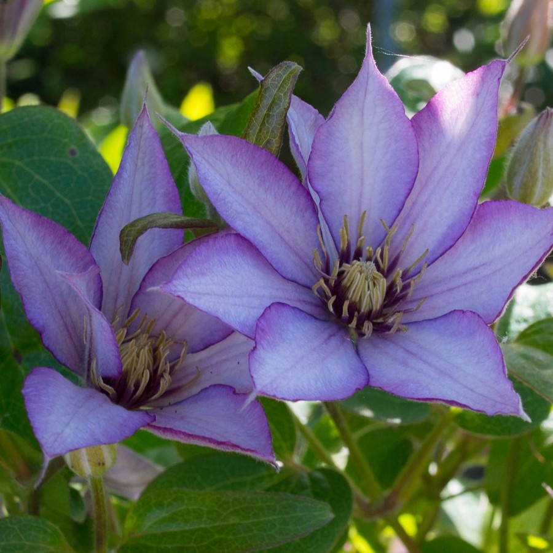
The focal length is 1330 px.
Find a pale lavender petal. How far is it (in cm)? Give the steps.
Pixel: (364, 155)
Opposite edges: (355, 238), (370, 34)
Size in pixels = sqrt((370 - 355)^2 + (238 - 34)^2) = 205 px
Real size: about 4.8 cm
Depth = focal length * real size / size in pixels = 1330 * 4.8 / 205 = 31.1 cm
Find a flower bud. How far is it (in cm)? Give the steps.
Pixel: (139, 92)
Opposite edges: (131, 128), (141, 50)
Size in pixels = sqrt((141 - 131)^2 + (128 - 50)^2) = 79 px
Real size: about 2.4 cm
Depth = focal length * real size / size in pixels = 1330 * 2.4 / 79 = 40.4 cm
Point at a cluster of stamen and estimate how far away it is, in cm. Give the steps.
Pixel: (367, 281)
Opposite edges: (319, 226), (406, 329)
Size in pixels = sqrt((406 - 319)^2 + (329 - 226)^2) = 135 px
Real size: about 3.3 cm
Depth = focal length * real size / size in pixels = 1330 * 3.3 / 135 = 32.5 cm
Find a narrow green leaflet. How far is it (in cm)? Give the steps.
Pixel: (157, 223)
Opposite edges: (119, 238), (212, 221)
Size in pixels = sqrt((212 - 119)^2 + (238 - 221)^2) = 95 px
Real size: about 2.0 cm
Depth = focal length * real size / size in pixels = 1330 * 2.0 / 95 = 28.0 cm
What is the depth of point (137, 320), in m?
0.316
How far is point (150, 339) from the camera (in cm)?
31.5
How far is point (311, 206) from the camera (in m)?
0.313
